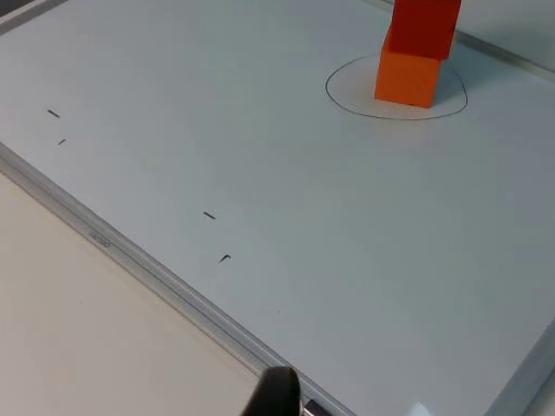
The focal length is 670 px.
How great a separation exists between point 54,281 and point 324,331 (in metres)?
0.196

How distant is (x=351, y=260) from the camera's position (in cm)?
47.9

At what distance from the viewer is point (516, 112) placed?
0.576 metres

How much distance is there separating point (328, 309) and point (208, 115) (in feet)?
0.733

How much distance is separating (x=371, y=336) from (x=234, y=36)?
0.355 meters

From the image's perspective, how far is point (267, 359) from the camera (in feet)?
1.413

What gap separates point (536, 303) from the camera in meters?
0.448

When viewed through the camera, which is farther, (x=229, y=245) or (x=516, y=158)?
(x=516, y=158)

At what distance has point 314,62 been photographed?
0.633 m

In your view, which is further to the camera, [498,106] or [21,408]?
[498,106]

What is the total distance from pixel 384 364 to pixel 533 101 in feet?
0.972

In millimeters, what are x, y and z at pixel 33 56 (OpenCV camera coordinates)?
(-231, -144, 658)

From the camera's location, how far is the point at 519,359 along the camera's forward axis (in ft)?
1.384

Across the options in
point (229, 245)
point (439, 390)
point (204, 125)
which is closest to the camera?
point (439, 390)

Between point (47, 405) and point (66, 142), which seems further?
point (66, 142)

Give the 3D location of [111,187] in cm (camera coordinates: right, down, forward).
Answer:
(-13.1, -1.6, 53.7)

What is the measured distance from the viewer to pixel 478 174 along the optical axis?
0.529 metres

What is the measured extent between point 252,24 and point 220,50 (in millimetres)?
52

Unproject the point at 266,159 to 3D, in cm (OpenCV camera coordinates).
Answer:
(-0.9, -4.0, 55.0)

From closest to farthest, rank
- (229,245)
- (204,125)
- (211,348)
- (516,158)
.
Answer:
(211,348) → (229,245) → (516,158) → (204,125)

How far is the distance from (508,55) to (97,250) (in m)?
0.409

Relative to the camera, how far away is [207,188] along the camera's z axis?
531 mm

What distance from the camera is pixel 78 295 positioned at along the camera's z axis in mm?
477
